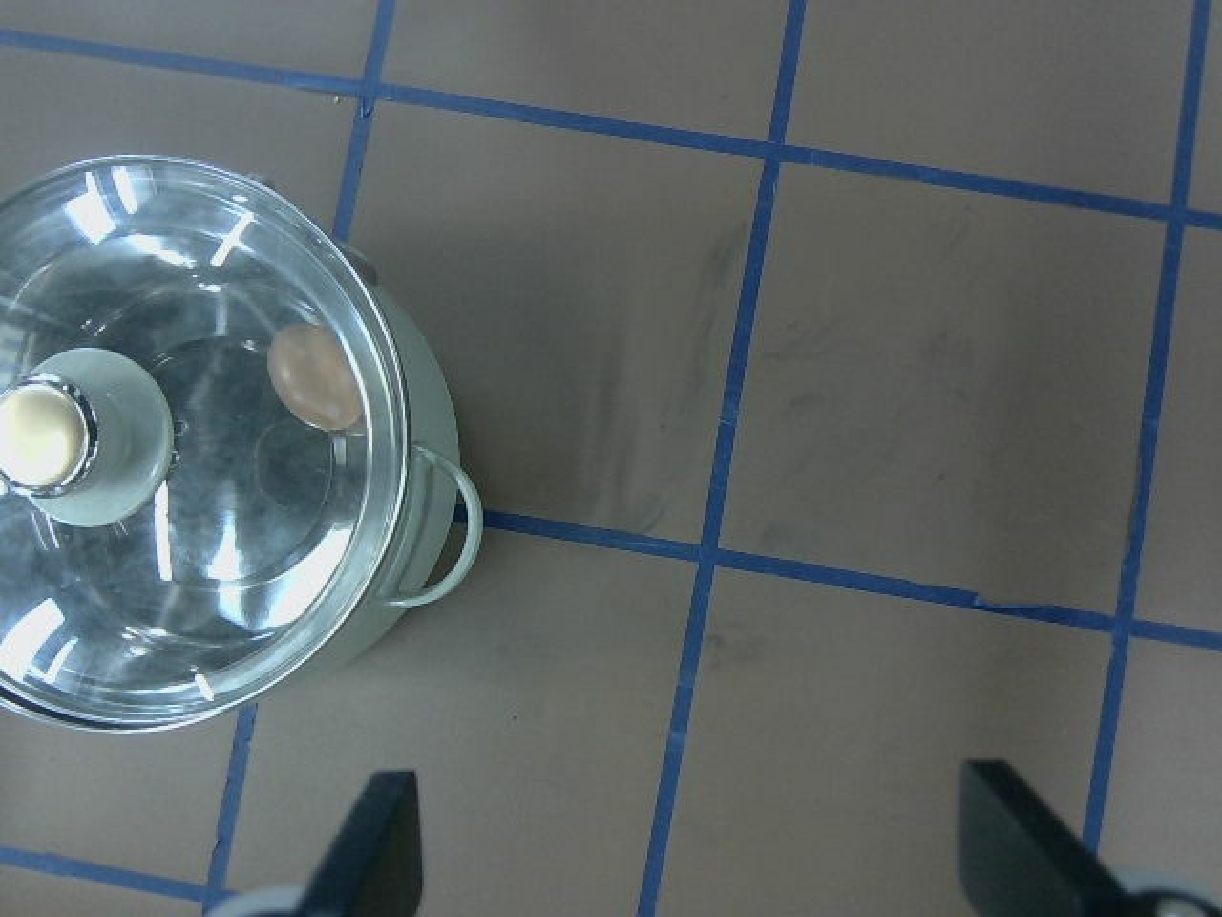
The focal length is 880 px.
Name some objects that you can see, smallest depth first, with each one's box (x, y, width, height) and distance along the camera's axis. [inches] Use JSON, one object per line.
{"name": "clear glass lid", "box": [0, 157, 409, 569], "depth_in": 16.9}
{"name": "brown potato", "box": [267, 323, 96, 109], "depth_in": 17.2}

